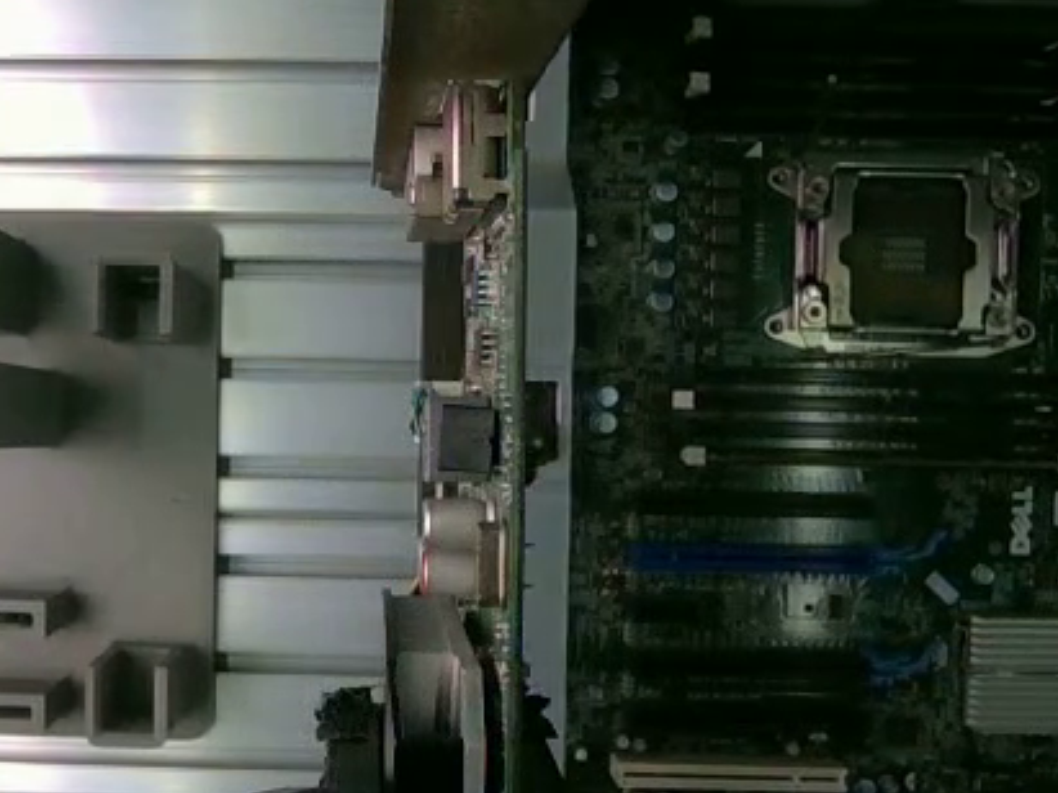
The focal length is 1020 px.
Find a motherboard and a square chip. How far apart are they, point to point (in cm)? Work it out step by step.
Motherboard: pixel (886, 565), depth ≈ 38.2 cm
Square chip: pixel (909, 251), depth ≈ 37.9 cm
Difference in the image plane ≈ 11.9 cm
Depth difference = 38.2 − 37.9 = 0.3 cm
Straight-line distance = √(difference in the image plane² + depth difference²) = √(11.9² + 0.3²) = 11.9 cm
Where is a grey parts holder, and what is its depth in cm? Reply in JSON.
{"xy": [29, 475], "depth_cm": 40.7}
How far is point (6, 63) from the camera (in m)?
0.408
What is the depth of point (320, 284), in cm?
40.6
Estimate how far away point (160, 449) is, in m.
0.405
